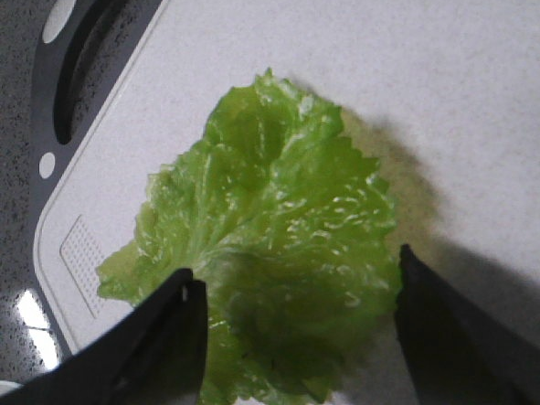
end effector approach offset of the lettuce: 2.2 centimetres
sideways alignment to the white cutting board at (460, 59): right 4.8 centimetres
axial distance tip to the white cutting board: 4.3 centimetres
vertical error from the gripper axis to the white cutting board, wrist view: up 5.5 centimetres
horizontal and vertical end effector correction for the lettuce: left 0.7 centimetres; up 1.4 centimetres
